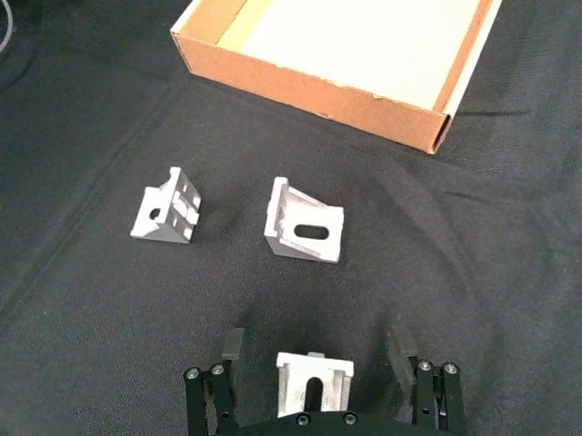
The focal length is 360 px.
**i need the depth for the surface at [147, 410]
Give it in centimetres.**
20.0 cm

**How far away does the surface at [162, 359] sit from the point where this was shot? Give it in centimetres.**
20.9 cm

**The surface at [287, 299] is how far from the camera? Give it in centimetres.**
21.5 cm

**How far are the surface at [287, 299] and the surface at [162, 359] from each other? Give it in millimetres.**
81 mm

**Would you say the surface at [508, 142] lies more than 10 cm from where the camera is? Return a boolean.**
True

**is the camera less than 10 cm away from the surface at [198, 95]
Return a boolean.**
False

